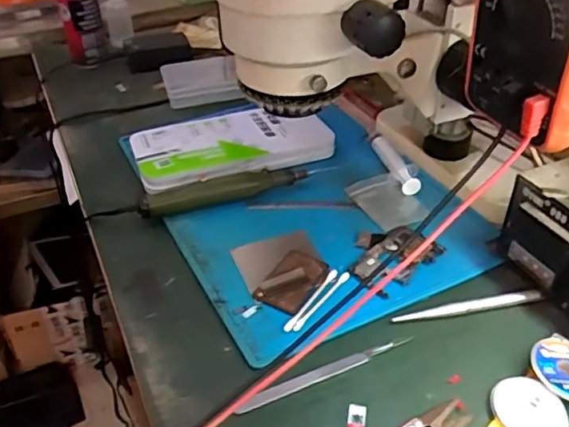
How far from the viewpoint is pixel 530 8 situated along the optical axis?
12.69 inches

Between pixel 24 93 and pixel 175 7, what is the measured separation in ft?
1.168

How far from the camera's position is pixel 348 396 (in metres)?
0.370

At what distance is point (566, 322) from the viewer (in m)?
0.414

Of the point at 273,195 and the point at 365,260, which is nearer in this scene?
the point at 365,260

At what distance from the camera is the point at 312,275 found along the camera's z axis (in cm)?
45.0

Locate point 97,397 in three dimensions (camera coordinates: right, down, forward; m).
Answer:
(-0.397, 0.390, 1.207)

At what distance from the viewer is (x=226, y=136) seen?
58.0 centimetres

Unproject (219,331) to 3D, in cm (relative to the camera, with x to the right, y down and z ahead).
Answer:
(-4.7, 8.5, 41.1)

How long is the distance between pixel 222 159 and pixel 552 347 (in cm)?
32.0

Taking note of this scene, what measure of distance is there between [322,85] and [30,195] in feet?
2.230

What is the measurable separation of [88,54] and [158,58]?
0.087 m

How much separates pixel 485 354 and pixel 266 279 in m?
0.165

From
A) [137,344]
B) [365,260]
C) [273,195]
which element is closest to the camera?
[137,344]

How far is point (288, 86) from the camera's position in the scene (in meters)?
0.415

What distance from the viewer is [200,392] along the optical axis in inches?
14.59

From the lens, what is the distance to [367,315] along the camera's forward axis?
0.425m

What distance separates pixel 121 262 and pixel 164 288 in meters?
0.050

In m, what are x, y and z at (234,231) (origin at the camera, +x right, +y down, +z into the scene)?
(-0.044, 0.016, 0.494)

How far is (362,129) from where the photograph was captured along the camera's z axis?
626 millimetres

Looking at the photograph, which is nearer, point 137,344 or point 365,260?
point 137,344

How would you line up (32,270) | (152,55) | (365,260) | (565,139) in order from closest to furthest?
1. (565,139)
2. (365,260)
3. (152,55)
4. (32,270)

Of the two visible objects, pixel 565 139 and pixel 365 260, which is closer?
pixel 565 139
